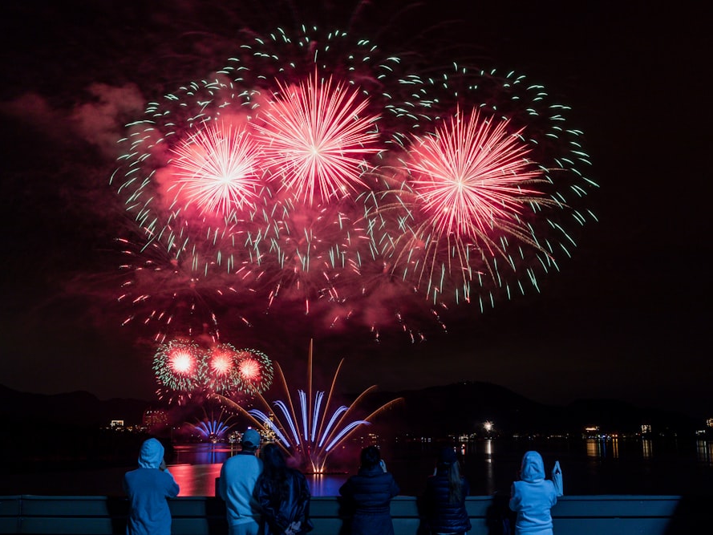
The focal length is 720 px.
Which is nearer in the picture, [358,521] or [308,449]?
[358,521]

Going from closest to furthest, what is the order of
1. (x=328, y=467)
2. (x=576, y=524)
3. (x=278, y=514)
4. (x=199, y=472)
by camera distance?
(x=278, y=514)
(x=576, y=524)
(x=199, y=472)
(x=328, y=467)

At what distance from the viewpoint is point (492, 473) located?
209 feet

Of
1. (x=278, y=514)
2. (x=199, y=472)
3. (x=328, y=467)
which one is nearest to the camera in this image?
(x=278, y=514)

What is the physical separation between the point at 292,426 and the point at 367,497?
44.9m

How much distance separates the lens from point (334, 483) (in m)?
45.4

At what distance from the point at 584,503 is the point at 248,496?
3921 millimetres

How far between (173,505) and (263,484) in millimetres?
1921

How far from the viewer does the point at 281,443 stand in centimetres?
6190

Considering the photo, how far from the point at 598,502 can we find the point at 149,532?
5.03 meters

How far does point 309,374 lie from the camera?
47392 mm

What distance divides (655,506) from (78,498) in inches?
273

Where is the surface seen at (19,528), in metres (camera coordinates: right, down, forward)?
(-4.21, 3.27, 8.92)

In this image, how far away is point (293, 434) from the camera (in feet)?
178

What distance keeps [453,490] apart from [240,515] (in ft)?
7.34

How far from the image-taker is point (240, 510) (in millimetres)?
7236

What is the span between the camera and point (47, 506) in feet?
29.2

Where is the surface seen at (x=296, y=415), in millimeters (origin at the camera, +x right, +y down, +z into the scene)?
(-4283, 10544, 51059)

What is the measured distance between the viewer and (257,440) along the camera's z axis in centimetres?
736

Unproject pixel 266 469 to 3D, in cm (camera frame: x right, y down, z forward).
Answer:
(-91, 204, 722)

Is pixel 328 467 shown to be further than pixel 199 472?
Yes

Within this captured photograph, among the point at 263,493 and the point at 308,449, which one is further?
the point at 308,449

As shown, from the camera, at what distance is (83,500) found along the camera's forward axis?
8.74 meters
